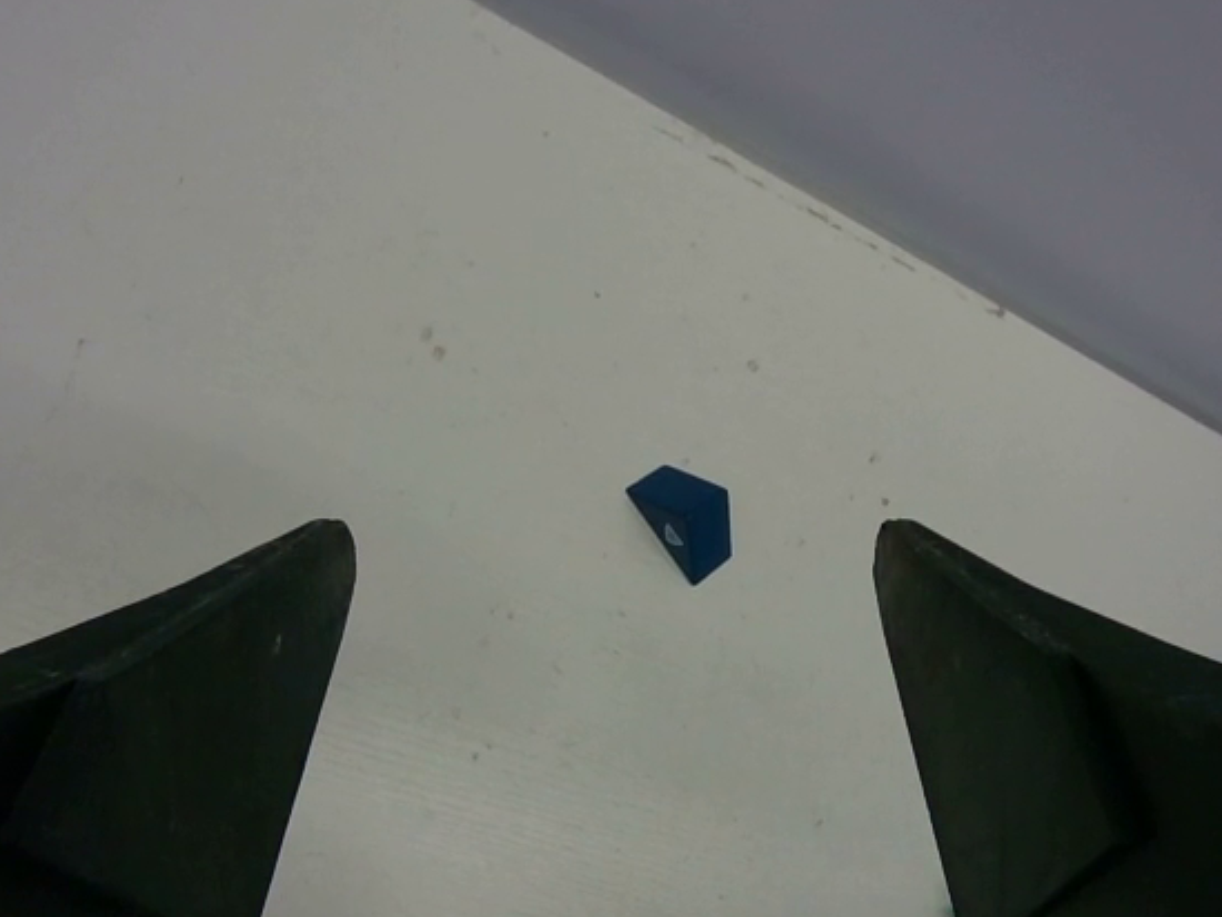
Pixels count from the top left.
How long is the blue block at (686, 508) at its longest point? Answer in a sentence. Along its longest axis, the blue block at (686, 508) measures 5.5cm.
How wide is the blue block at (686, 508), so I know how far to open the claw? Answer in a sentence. The blue block at (686, 508) has a width of 3.9cm.
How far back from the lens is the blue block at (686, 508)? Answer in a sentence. The blue block at (686, 508) appears at a camera distance of 40.2cm.
